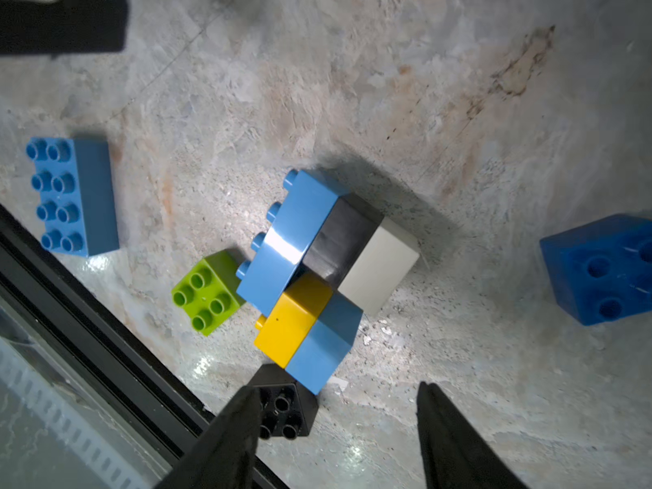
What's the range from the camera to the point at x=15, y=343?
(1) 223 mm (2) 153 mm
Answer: (1) 223 mm
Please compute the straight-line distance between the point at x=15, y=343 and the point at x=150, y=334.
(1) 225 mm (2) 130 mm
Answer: (2) 130 mm
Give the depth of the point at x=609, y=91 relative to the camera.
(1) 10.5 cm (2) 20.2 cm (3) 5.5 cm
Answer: (1) 10.5 cm
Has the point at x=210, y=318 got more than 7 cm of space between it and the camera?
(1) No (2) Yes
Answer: (2) Yes
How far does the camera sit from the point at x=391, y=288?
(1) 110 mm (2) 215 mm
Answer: (1) 110 mm
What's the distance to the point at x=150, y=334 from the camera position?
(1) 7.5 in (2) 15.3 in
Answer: (1) 7.5 in
